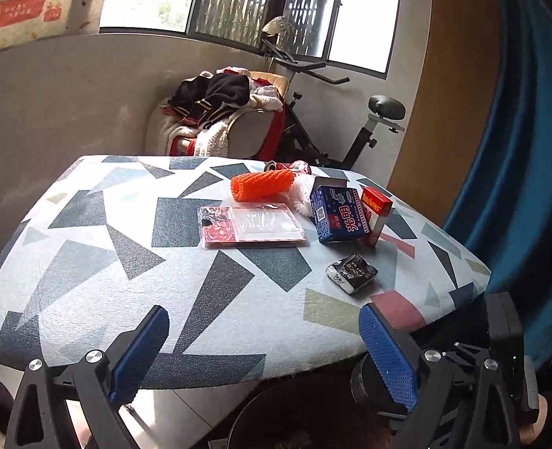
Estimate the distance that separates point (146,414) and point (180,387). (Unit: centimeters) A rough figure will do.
roughly 52cm

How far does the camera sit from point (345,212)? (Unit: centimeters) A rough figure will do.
38cm from the camera.

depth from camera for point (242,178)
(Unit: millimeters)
418mm from the camera.

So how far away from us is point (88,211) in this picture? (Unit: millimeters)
The depth is 315mm.

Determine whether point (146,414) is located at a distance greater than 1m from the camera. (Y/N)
N

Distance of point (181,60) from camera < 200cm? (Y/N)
Y

